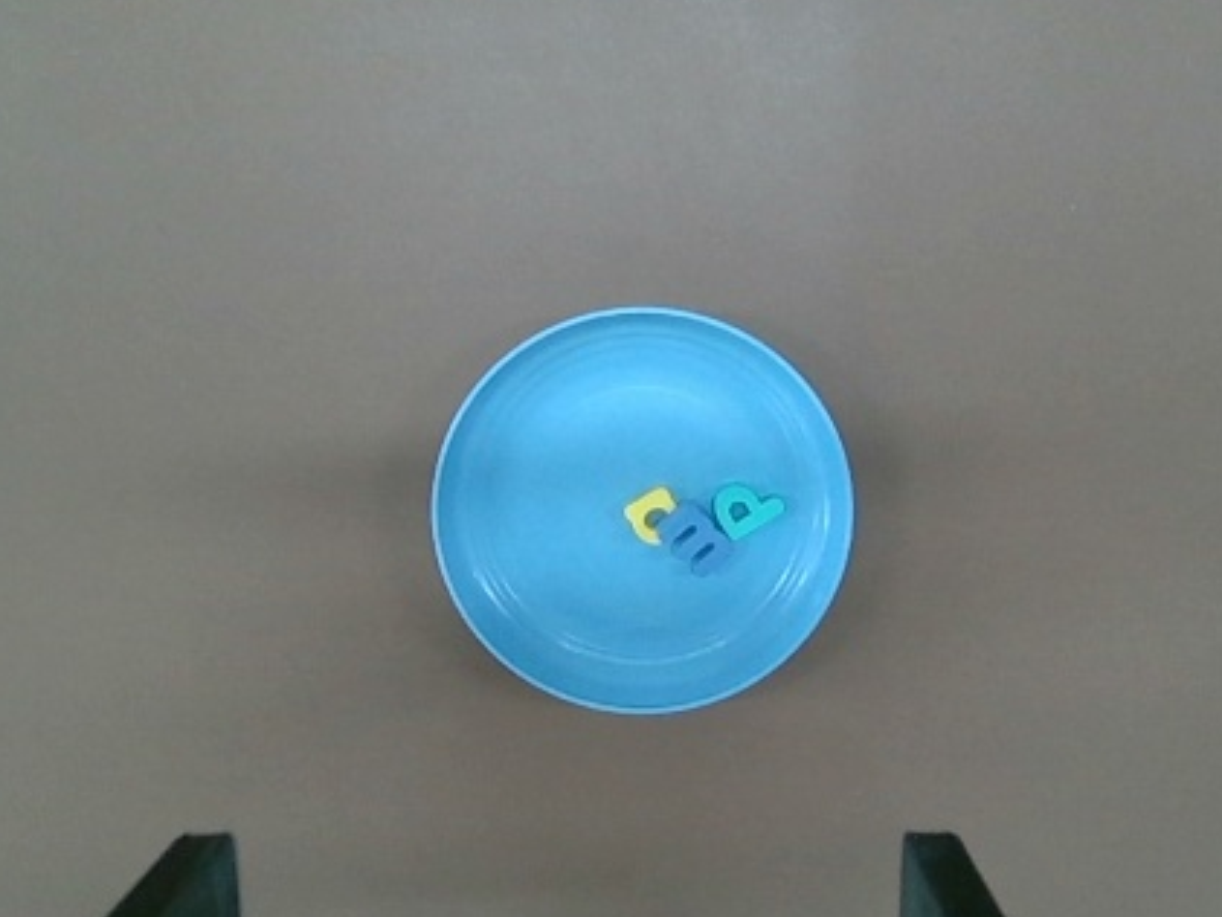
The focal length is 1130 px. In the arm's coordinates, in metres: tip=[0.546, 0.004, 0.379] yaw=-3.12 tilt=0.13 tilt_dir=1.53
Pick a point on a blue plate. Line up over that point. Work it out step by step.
Blue plate: pixel (579, 567)
Going straight down, the gripper lands at: (628, 391)
Offset right in the image ≈ -0.027 m
Offset up in the image ≈ -0.085 m
Image right, in the arm's axes = (cos(yaw), sin(yaw)) = (cos(-3.12), sin(-3.12)) = (-1.000, -0.022)
Image up, in the arm's axes = (-sin(yaw), cos(yaw)) = (0.022, -1.000)
Move = offset right × image right + offset up × image up = -0.027 × (-1.000, -0.022) + (-0.085) × (0.022, -1.000) = (0.025, 0.086) m
Target = tip + move = (0.546, 0.004) + (0.025, 0.086) = (0.571, 0.090) m
Distance to move = √(0.025² + 0.086²) = 0.090 m
Lined up to begin with (within 0.02 m)? 0.090 ≥ 0.02, so no
